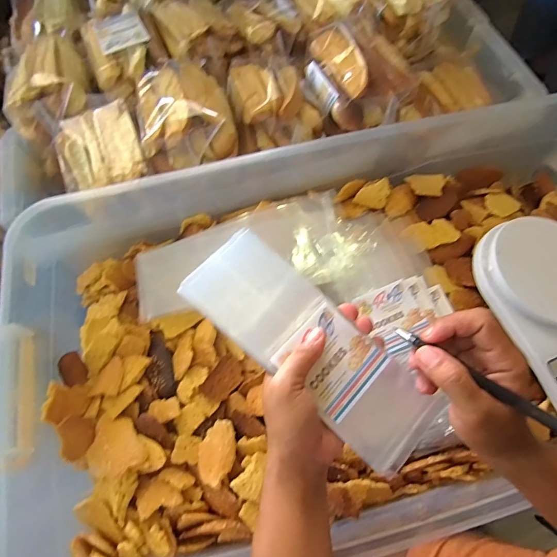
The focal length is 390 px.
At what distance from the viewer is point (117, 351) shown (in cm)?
48.5

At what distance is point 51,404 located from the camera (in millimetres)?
417

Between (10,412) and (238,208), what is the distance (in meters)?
0.348

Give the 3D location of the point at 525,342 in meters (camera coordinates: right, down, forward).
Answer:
(0.265, 0.069, 0.418)

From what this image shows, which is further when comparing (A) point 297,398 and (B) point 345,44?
(B) point 345,44

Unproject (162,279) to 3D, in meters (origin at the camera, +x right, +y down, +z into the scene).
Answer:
(-0.154, 0.001, 0.515)

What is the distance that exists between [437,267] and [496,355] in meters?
0.233

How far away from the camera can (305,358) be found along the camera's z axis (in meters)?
0.309

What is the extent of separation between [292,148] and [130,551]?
1.606 feet

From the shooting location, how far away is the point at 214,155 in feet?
1.725

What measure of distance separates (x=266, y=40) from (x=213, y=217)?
0.308 m

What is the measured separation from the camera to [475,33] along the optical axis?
67.0cm

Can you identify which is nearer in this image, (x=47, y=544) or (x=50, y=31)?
(x=47, y=544)

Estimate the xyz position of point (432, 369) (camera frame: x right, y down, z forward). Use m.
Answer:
(0.107, 0.063, 0.270)

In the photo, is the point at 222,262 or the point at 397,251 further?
the point at 397,251

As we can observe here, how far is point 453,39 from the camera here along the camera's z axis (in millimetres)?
701

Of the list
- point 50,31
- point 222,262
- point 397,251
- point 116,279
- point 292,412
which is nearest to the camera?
point 292,412

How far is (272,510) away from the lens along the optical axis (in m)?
0.287

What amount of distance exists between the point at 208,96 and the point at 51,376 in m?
0.402

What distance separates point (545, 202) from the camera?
0.589 m

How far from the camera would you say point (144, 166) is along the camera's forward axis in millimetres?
513

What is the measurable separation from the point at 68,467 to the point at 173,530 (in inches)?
5.32

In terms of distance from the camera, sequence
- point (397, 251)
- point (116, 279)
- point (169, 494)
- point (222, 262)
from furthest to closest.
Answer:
point (116, 279) → point (397, 251) → point (169, 494) → point (222, 262)
